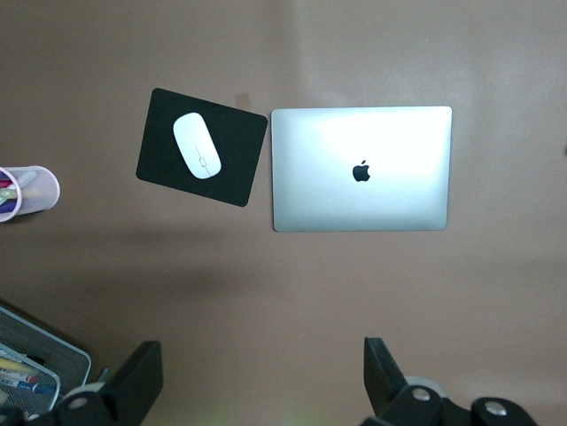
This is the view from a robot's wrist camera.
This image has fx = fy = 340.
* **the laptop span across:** 21 centimeters
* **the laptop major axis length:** 30 centimeters
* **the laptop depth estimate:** 59 centimeters
